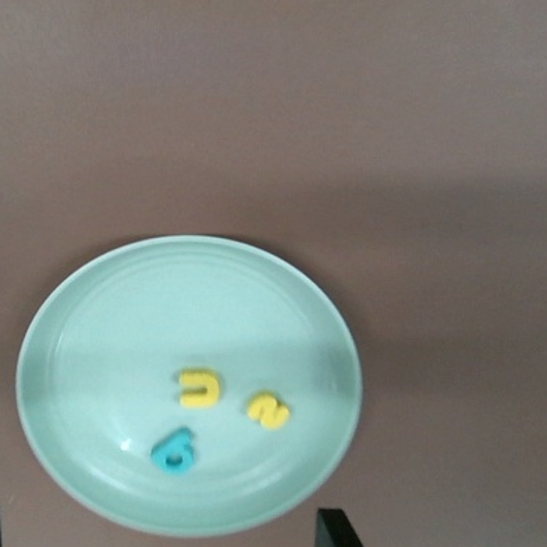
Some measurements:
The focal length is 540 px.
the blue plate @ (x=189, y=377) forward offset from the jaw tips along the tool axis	6.5 in.
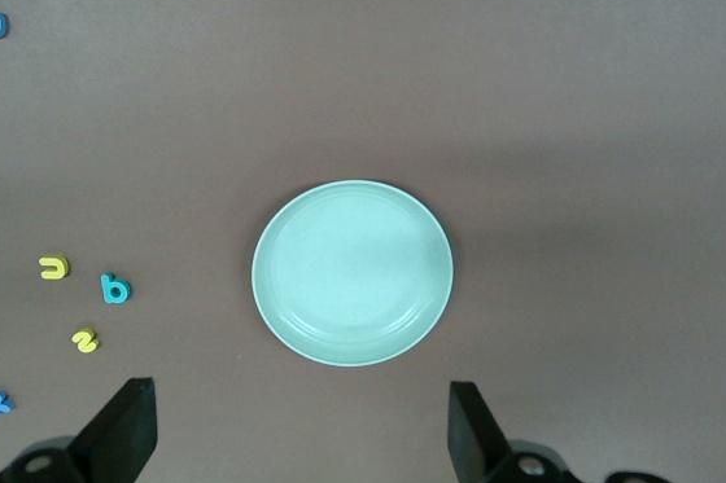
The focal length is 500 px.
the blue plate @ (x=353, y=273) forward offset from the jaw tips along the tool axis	13.8 in.
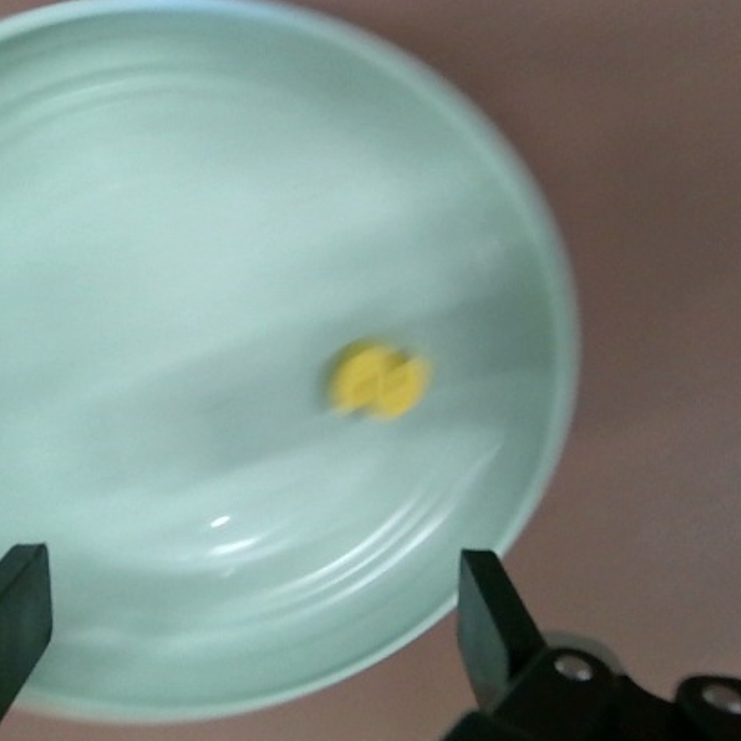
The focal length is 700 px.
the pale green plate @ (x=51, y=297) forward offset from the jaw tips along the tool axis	0.9 in.
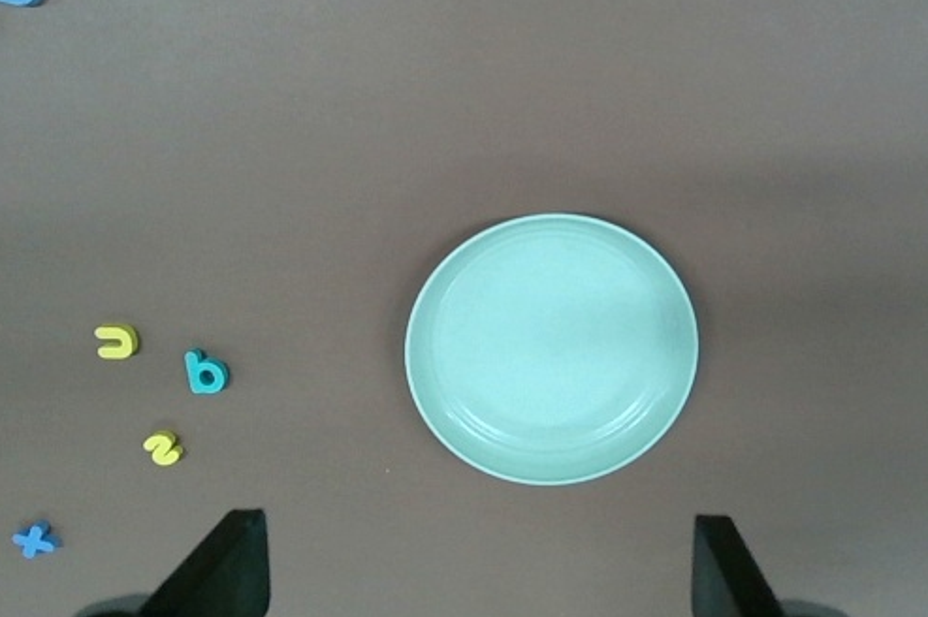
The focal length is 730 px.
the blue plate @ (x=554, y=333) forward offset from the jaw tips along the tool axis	13.6 in.
